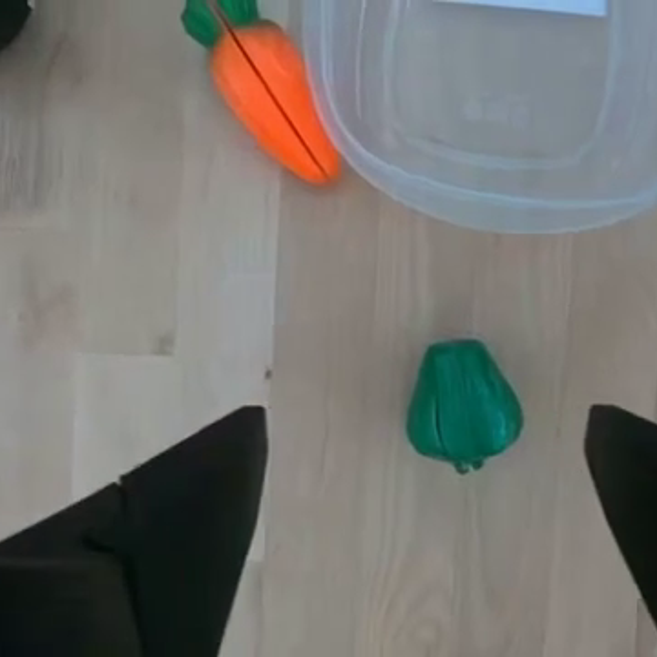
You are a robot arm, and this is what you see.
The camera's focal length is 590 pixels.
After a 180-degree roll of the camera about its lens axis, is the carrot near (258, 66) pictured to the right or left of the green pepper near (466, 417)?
right
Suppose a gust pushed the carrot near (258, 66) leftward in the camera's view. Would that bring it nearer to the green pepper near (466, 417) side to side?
no
